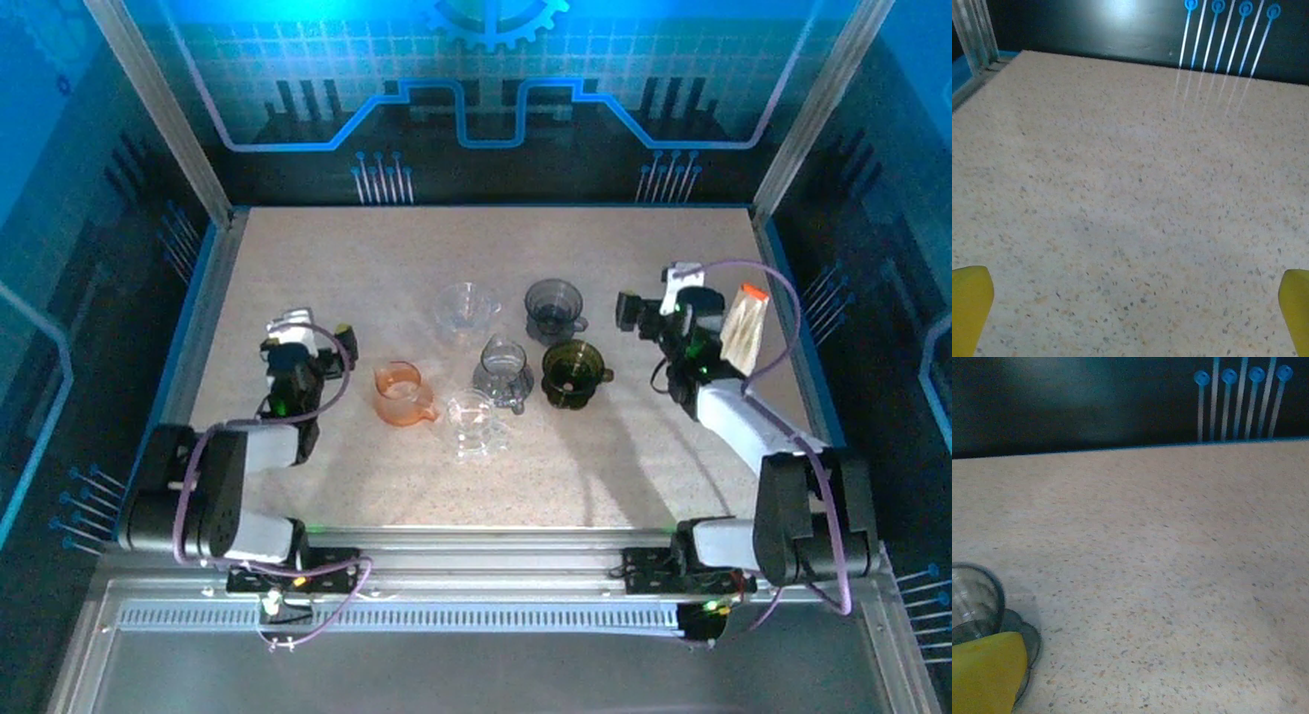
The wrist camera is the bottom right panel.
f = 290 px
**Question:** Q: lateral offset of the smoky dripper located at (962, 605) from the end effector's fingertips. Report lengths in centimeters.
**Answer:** Approximately 16.2cm to the left.

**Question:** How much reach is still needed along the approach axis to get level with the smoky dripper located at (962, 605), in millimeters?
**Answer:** It's 112mm.

